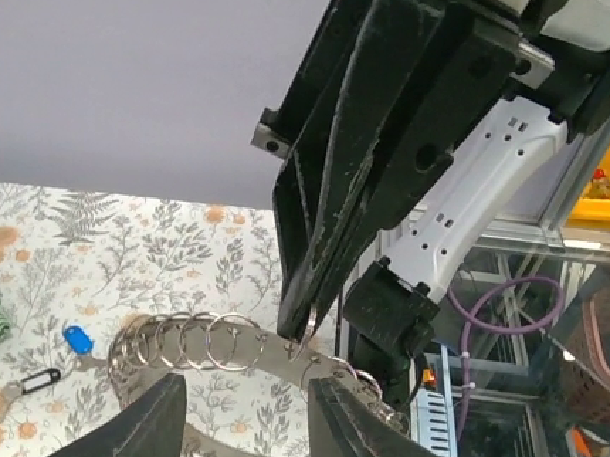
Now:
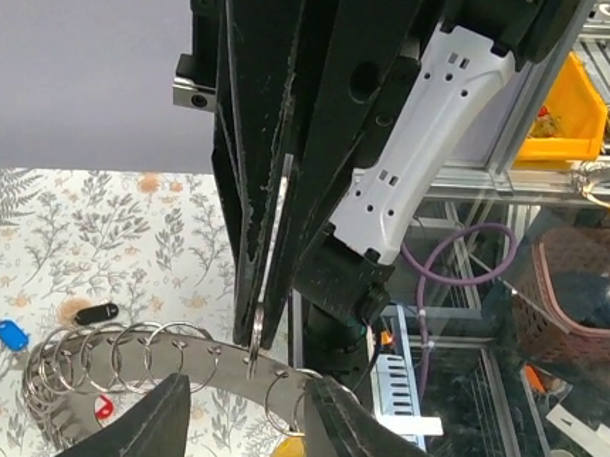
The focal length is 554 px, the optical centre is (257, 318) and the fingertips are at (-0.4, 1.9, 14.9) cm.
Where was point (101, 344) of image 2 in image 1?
[172, 328]
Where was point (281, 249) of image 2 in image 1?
[338, 264]
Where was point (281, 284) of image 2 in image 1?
[333, 291]
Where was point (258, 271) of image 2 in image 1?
[317, 279]
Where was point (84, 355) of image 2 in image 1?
[158, 337]
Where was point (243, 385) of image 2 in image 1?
[284, 369]
